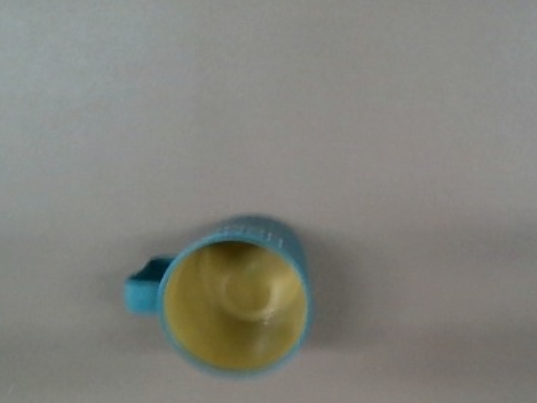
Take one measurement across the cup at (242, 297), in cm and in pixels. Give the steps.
True size: about 9.1 cm
Opposite edges: (167, 338), (306, 264)
Size in pixels = sqrt((306 - 167)^2 + (338 - 264)^2) = 157 px
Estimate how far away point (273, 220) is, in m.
0.423
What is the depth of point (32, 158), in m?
0.415
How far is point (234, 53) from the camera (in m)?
0.404
